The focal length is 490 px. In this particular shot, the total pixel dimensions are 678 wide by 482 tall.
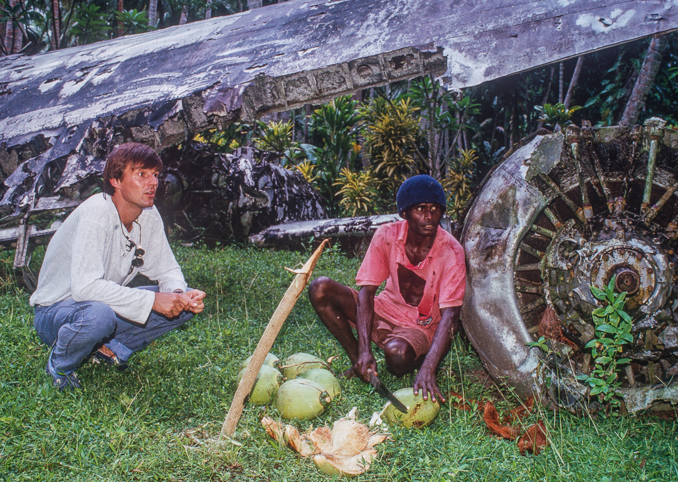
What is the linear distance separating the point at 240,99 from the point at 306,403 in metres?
2.48

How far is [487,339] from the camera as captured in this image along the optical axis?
2914 millimetres

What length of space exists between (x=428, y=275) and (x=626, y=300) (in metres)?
1.16

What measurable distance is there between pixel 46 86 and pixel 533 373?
200 inches

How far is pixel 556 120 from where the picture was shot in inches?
375

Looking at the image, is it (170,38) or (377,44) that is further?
(170,38)

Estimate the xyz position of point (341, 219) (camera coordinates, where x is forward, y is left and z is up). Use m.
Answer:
(7.45, -0.04, 0.32)

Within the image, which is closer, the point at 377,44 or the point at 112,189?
the point at 112,189

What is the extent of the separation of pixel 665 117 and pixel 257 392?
10.7 meters

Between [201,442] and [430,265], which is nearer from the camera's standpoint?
[201,442]

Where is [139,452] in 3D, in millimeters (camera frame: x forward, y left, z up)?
(2439, 994, -1055)

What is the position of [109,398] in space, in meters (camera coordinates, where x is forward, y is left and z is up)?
(2.94, 1.38, -0.94)

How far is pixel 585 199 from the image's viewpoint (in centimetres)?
277

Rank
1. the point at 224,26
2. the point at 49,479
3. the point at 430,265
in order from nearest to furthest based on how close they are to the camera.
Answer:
the point at 49,479
the point at 430,265
the point at 224,26

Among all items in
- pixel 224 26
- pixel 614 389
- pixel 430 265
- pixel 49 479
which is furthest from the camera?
pixel 224 26

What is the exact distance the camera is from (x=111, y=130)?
414 centimetres

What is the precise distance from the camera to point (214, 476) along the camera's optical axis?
2.29 metres

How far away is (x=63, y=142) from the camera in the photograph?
13.9 feet

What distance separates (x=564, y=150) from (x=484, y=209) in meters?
0.55

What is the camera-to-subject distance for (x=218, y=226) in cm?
799

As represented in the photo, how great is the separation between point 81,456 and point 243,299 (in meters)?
2.73

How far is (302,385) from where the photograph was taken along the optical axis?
2.82 meters

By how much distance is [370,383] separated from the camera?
3252mm
